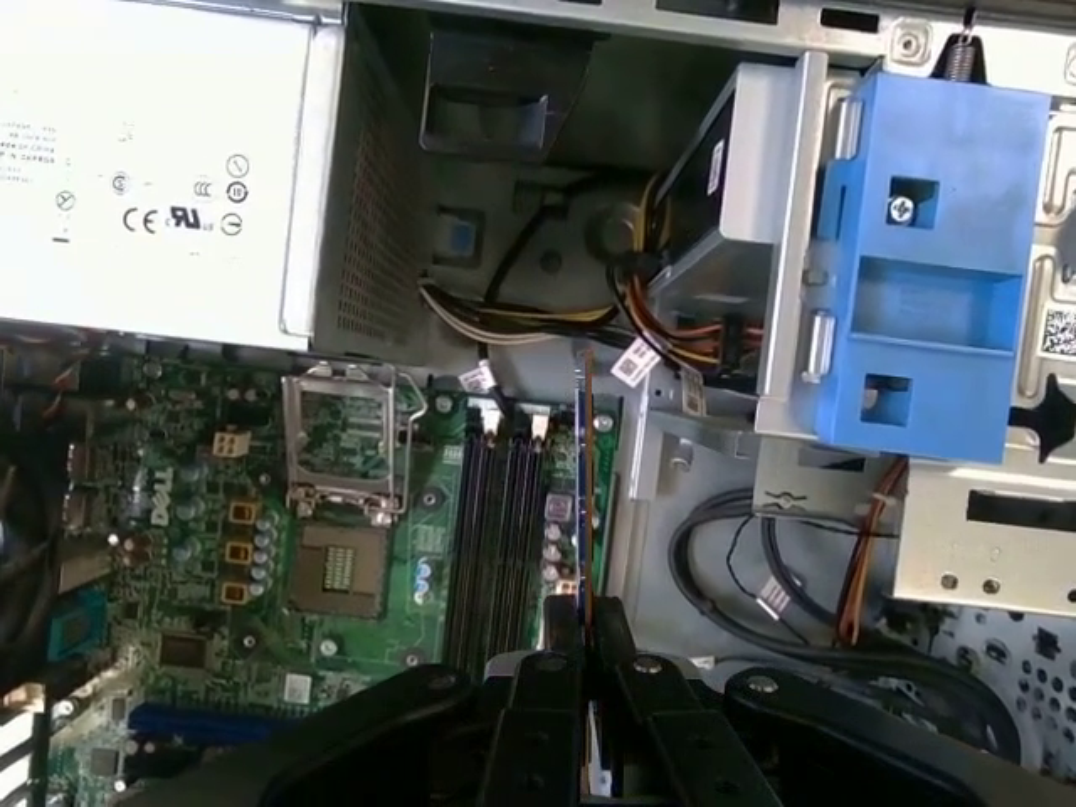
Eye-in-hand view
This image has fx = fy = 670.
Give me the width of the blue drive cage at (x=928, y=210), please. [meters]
about 0.045 meters
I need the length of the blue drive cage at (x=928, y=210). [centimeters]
about 8.1 centimeters
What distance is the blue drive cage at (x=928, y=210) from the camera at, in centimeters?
about 14.6 centimeters
